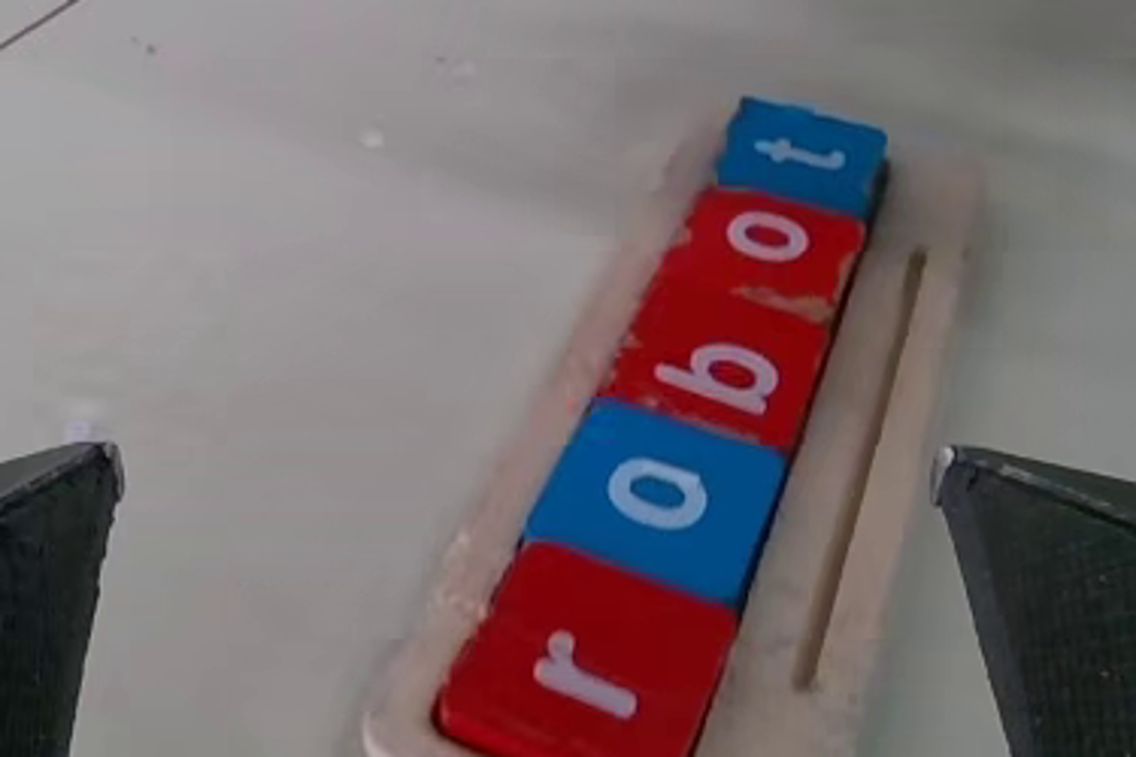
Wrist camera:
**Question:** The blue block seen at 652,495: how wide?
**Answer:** About 3.1cm

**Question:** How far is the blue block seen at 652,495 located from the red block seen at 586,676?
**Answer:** About 3.2cm

